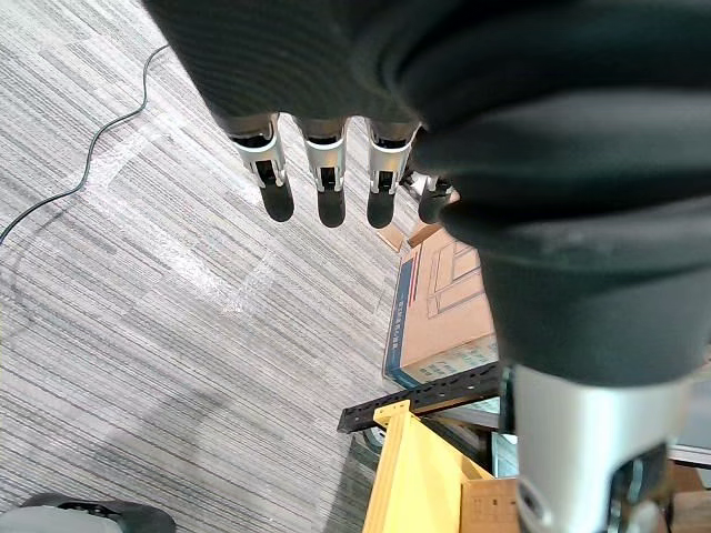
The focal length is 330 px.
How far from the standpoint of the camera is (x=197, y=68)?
7.2cm

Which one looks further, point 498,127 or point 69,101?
point 69,101

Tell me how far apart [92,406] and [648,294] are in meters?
0.629

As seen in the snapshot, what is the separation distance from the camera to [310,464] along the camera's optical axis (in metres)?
0.619

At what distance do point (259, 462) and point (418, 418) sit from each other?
28.5 centimetres

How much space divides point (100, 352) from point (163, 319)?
0.101m

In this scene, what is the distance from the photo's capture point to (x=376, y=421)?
24.70 inches

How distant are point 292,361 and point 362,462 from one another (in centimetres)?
25.5

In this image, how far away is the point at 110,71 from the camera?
75.9cm

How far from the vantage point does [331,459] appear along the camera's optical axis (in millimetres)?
648

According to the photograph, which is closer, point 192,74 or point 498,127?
point 498,127

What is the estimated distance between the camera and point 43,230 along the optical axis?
539mm

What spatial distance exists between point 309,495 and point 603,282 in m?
0.687

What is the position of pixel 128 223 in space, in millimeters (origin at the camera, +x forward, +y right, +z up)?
(627, -444, 100)

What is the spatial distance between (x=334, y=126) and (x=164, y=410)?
0.572m

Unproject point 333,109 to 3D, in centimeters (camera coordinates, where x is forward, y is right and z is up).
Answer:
(8.0, -0.7, 4.1)

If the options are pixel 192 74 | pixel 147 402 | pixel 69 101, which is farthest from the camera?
pixel 69 101

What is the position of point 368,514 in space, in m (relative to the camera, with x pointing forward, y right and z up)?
(0.500, 0.008, -0.360)

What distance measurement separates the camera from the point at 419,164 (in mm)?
65

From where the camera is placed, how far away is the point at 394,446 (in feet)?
1.804

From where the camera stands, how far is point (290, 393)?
2.163 ft

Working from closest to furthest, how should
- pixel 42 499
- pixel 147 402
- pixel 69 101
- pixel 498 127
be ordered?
pixel 498 127 → pixel 42 499 → pixel 147 402 → pixel 69 101

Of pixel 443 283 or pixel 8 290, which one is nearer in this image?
pixel 8 290
